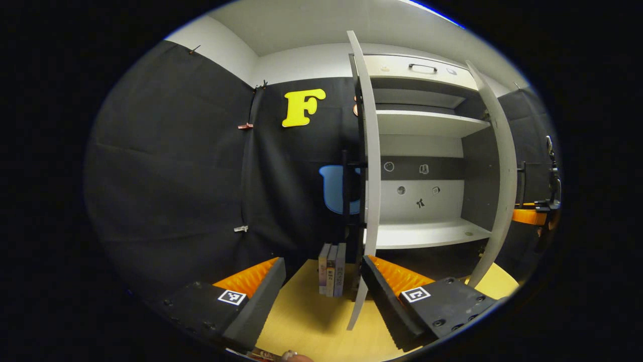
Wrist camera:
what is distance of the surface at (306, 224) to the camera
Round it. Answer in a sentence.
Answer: The distance between the camera and the surface at (306, 224) comes out to 90 cm.
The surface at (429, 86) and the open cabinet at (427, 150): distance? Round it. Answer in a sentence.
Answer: The surface at (429, 86) and the open cabinet at (427, 150) sit about 34 cm from each other.
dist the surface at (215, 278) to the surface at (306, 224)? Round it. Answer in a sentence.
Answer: The Euclidean distance from the surface at (215, 278) to the surface at (306, 224) measures 63 cm.
